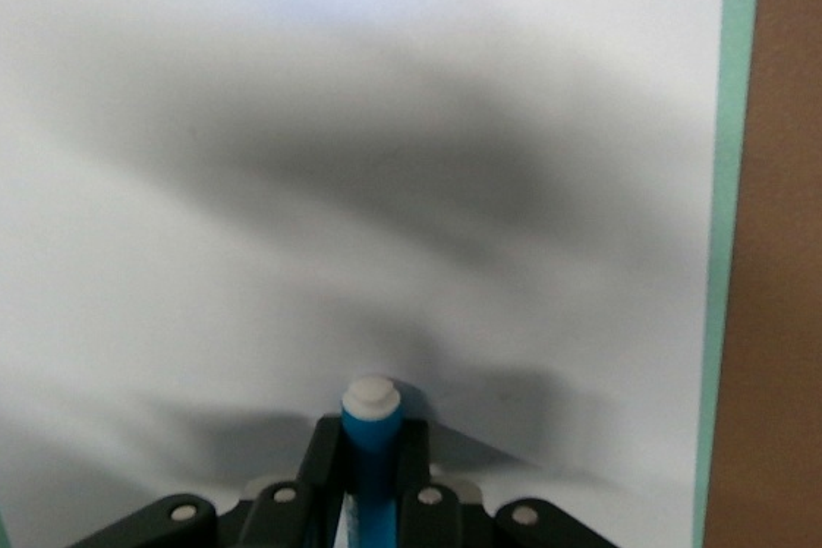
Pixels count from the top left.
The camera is 14.0 centimetres above the table.
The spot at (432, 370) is 0.0 centimetres above the table.
